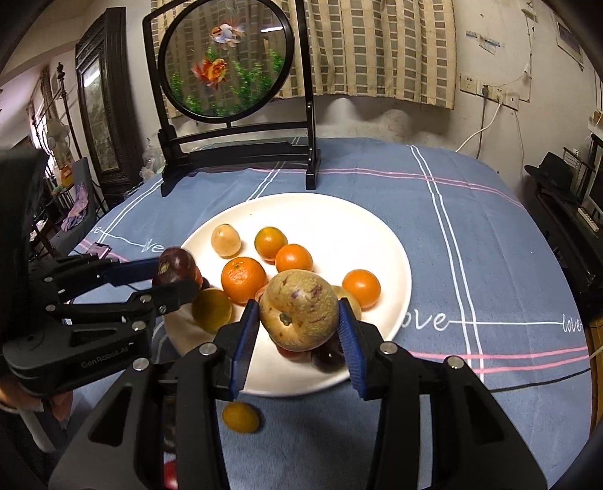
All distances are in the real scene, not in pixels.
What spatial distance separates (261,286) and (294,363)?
77 mm

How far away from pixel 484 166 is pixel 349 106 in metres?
0.66

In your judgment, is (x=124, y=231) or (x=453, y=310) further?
(x=124, y=231)

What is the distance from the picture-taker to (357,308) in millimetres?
162

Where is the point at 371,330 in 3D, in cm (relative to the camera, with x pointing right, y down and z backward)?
(2.9, 3.4, -8.6)

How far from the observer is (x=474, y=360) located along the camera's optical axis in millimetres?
142

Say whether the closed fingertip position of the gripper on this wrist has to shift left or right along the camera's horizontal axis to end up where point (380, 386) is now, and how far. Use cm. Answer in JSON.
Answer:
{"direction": "right", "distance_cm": 2.5}

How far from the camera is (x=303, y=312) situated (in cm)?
9.9

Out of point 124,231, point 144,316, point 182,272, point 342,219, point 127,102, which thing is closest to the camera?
point 144,316

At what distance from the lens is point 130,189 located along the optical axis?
1226 mm

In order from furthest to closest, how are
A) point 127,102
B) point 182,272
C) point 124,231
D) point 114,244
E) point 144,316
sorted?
point 127,102 > point 124,231 > point 114,244 > point 182,272 > point 144,316

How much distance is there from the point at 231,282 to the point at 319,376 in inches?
4.45

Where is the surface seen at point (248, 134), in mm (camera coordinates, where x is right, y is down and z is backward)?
(-256, -569, -1063)

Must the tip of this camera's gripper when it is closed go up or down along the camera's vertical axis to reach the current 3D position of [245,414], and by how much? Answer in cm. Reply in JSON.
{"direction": "down", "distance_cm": 8.5}

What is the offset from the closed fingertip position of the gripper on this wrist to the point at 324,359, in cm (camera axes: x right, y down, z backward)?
(1.7, 4.3, -2.0)

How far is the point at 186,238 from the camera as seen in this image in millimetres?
323

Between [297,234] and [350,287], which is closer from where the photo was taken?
[350,287]

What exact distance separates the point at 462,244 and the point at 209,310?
0.974ft

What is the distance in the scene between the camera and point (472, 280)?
204 mm

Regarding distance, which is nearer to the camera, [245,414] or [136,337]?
[136,337]

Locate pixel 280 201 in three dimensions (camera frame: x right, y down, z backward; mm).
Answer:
(-25, -61, -312)

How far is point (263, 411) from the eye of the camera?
0.485ft

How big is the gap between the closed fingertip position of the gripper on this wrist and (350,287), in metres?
0.08

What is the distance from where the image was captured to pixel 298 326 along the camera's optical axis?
10.1 centimetres

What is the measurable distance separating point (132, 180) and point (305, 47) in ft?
4.77

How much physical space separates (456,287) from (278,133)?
1056 millimetres

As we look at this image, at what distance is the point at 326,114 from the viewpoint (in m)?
0.92
